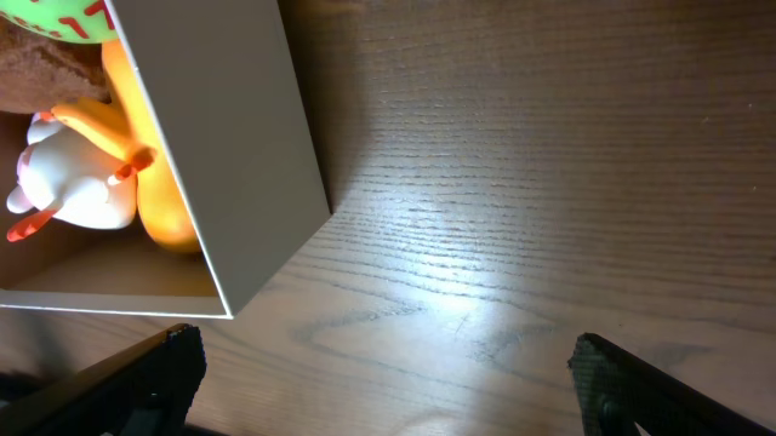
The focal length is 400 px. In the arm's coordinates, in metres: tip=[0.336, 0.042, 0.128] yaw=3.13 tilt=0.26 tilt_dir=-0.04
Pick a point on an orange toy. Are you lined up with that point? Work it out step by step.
Orange toy: at (117, 126)
Where the gripper would land: (452, 179)
Gap right in the image ≈ -0.153 m
Gap up in the image ≈ 0.033 m
Image right, in the arm's axes = (cos(yaw), sin(yaw)) = (cos(3.13), sin(3.13)) = (-1.000, 0.012)
Image up, in the arm's axes = (-sin(yaw), cos(yaw)) = (-0.012, -1.000)
Move = gap right · image right + gap up · image up = -0.153 · (-1.000, 0.012) + 0.033 · (-0.012, -1.000) = (0.153, -0.035) m
Goal = tip + move = (0.336, 0.042) + (0.153, -0.035) = (0.489, 0.007) m
Length of the move = √(0.153² + (-0.035)²) = 0.157 m
Lined up (within 0.02 m)? 0.157 ≥ 0.02, so no
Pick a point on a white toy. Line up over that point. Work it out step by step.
White toy: at (66, 168)
Where the gripper would land: (452, 179)
Gap right in the image ≈ -0.178 m
Gap up in the image ≈ 0.014 m
Image right, in the arm's axes = (cos(yaw), sin(yaw)) = (cos(3.13), sin(3.13)) = (-1.000, 0.012)
Image up, in the arm's axes = (-sin(yaw), cos(yaw)) = (-0.012, -1.000)
Move = gap right · image right + gap up · image up = -0.178 · (-1.000, 0.012) + 0.014 · (-0.012, -1.000) = (0.178, -0.016) m
Goal = tip + move = (0.336, 0.042) + (0.178, -0.016) = (0.514, 0.026) m
Length of the move = √(0.178² + (-0.016)²) = 0.179 m
Already lined up (within 0.02 m)? 0.179 ≥ 0.02, so no
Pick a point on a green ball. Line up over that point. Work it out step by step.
Green ball: at (68, 19)
Where the gripper would land: (452, 179)
Gap right in the image ≈ -0.131 m
Gap up in the image ≈ 0.077 m
Image right, in the arm's axes = (cos(yaw), sin(yaw)) = (cos(3.13), sin(3.13)) = (-1.000, 0.012)
Image up, in the arm's axes = (-sin(yaw), cos(yaw)) = (-0.012, -1.000)
Move = gap right · image right + gap up · image up = -0.131 · (-1.000, 0.012) + 0.077 · (-0.012, -1.000) = (0.130, -0.079) m
Goal = tip + move = (0.336, 0.042) + (0.130, -0.079) = (0.466, -0.037) m
Length of the move = √(0.130² + (-0.079)²) = 0.152 m
Already lined up (within 0.02 m)? 0.152 ≥ 0.02, so no
